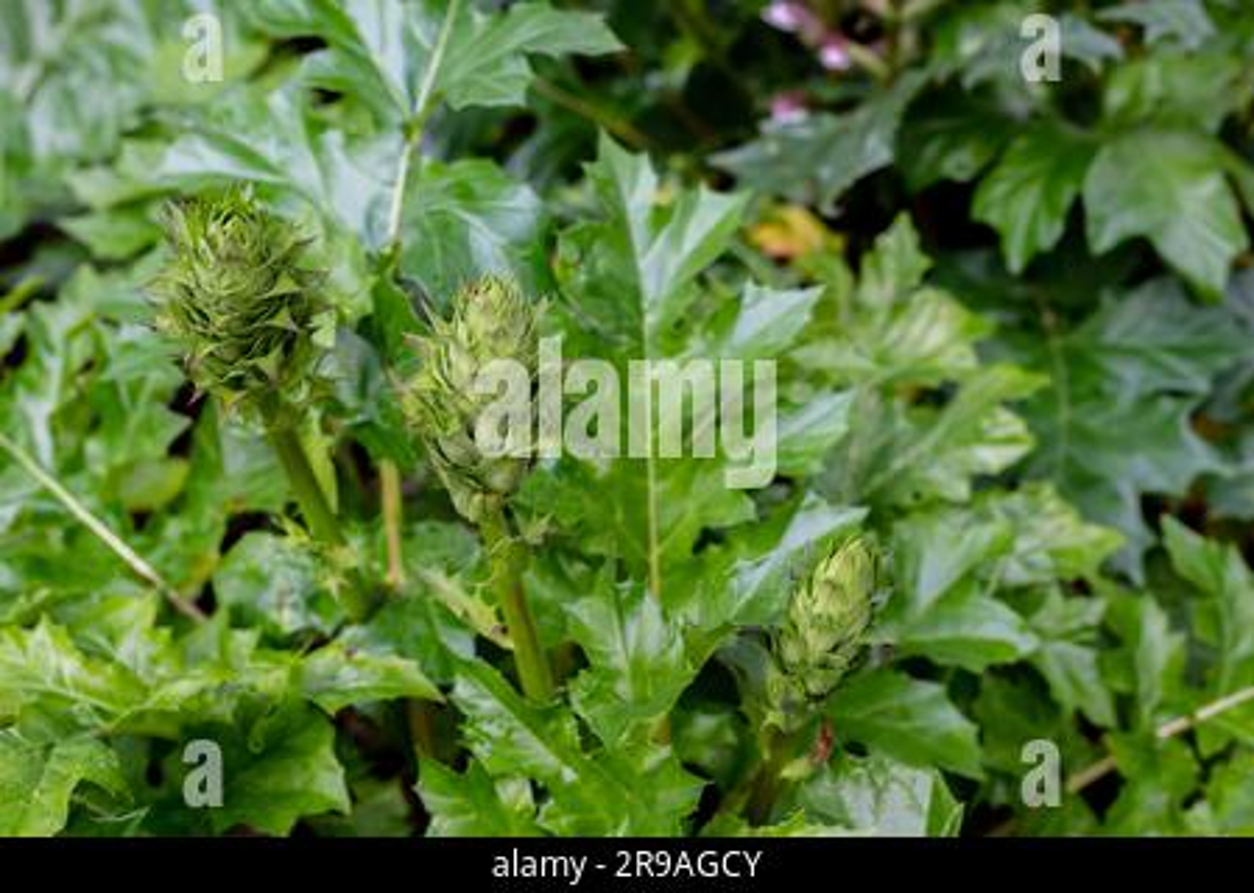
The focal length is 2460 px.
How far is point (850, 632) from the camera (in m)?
1.040
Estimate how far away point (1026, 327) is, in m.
1.605
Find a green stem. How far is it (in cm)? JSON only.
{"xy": [316, 512], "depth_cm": 113.8}
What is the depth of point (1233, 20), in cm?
155.8
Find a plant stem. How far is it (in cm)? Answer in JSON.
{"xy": [518, 606], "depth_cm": 109.3}
